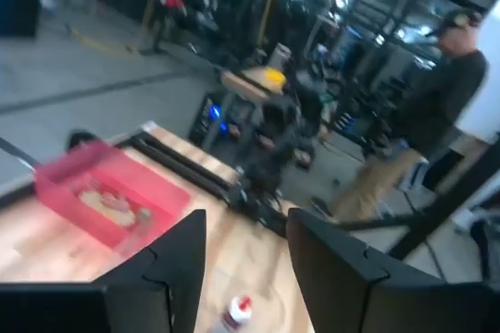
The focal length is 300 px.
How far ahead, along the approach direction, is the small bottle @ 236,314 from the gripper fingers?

The small bottle @ 236,314: 23.2 centimeters.

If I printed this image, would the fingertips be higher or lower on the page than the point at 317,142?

The fingertips are lower in the image.

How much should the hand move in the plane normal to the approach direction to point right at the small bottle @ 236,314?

Move the gripper 0.8 centimeters right and 28.3 centimeters down.

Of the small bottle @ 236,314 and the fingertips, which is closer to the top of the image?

The fingertips are nearer the top of the image than the small bottle @ 236,314.

